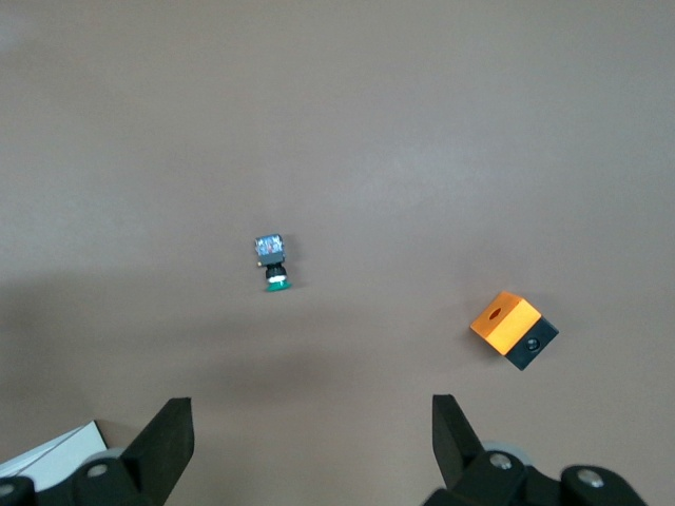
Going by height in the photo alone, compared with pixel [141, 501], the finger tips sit higher.
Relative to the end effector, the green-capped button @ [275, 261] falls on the left.
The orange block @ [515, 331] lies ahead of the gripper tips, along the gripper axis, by 350 mm.
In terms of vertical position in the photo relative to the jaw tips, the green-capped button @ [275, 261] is further up.
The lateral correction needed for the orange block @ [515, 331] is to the right.
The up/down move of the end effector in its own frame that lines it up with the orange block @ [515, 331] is 80 mm down.
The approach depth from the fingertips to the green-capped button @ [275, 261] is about 417 mm.
